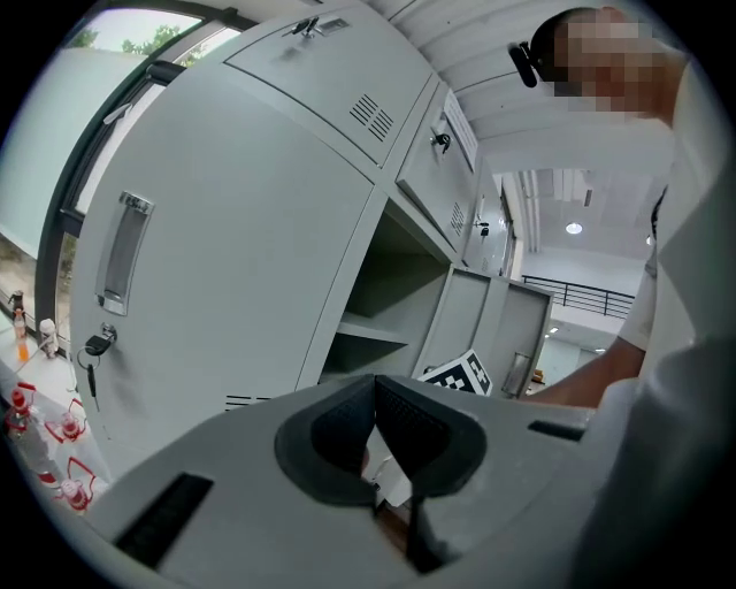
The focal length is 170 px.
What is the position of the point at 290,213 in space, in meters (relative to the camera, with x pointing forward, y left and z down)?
(0.164, 0.084, -0.083)

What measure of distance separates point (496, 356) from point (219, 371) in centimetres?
47.9

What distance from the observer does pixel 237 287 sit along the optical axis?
14.5 centimetres

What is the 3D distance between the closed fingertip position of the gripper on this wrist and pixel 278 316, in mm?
129

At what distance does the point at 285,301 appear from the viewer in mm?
178

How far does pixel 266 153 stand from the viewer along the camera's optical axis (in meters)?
0.132

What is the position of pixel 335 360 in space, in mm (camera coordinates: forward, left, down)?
(632, 133, 260)

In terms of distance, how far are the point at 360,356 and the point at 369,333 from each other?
0.249 metres

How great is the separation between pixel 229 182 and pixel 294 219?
0.246ft

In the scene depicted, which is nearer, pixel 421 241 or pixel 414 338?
pixel 421 241

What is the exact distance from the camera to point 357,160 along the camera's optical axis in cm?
19.8

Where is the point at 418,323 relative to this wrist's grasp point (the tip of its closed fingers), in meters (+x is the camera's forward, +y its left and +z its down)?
(0.333, -0.117, 0.028)

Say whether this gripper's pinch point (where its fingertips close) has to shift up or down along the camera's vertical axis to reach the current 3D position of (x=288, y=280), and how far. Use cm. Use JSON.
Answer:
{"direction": "up", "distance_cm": 6.7}

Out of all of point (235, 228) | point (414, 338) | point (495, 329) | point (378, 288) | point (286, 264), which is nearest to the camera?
point (235, 228)

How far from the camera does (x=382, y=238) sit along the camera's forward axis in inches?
19.41

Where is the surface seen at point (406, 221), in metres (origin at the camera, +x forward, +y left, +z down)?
(0.291, -0.064, -0.126)

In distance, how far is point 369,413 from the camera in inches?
3.80

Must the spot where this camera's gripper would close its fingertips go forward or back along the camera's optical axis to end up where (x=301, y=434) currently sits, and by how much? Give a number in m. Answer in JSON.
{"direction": "back", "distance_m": 0.061}

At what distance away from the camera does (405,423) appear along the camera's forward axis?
0.078 m

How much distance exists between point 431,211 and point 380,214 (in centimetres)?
12.6

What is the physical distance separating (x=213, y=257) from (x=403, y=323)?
43.8 centimetres

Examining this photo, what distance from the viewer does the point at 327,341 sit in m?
0.222

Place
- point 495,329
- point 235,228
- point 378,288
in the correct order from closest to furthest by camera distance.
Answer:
1. point 235,228
2. point 495,329
3. point 378,288

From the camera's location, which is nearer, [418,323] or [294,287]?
[294,287]

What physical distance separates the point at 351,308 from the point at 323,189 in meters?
0.507

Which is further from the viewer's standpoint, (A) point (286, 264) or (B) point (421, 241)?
(B) point (421, 241)

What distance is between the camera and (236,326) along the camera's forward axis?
0.148 metres
